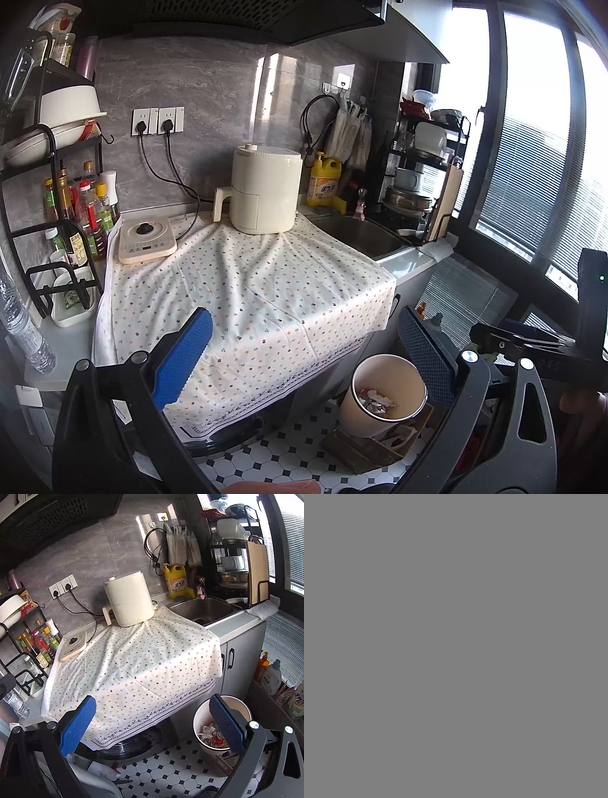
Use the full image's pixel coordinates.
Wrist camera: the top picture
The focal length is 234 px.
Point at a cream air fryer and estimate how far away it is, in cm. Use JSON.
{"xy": [265, 198], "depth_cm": 66.8}
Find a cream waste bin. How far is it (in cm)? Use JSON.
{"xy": [380, 399], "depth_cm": 67.5}
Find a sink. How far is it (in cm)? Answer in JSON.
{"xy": [357, 236], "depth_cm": 102.6}
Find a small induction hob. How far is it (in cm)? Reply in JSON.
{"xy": [146, 239], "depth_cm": 55.3}
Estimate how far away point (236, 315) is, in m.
0.42
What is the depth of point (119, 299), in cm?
37.7
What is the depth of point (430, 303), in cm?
106.1
